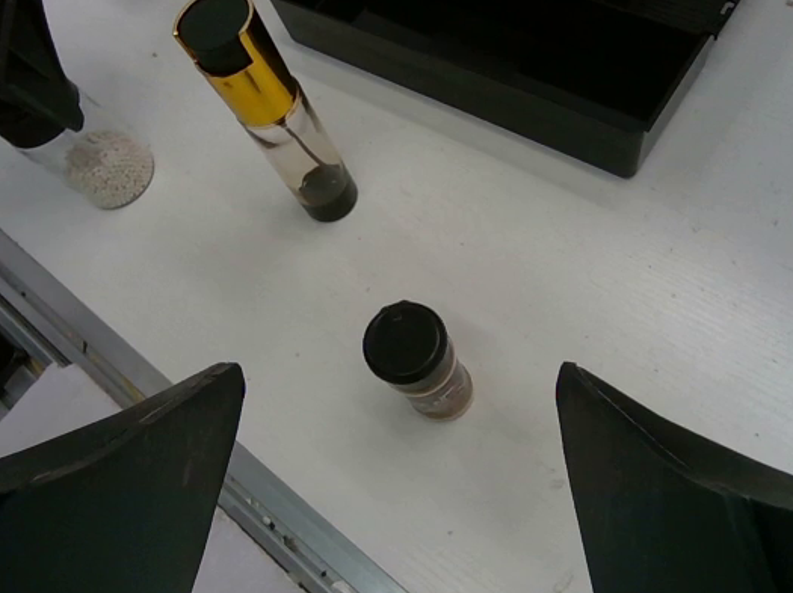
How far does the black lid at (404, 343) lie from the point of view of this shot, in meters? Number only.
0.280
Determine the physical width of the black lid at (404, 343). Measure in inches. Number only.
1.5
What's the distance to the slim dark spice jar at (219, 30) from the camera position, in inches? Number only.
11.3
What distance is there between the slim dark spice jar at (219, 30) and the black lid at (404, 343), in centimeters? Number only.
17.7
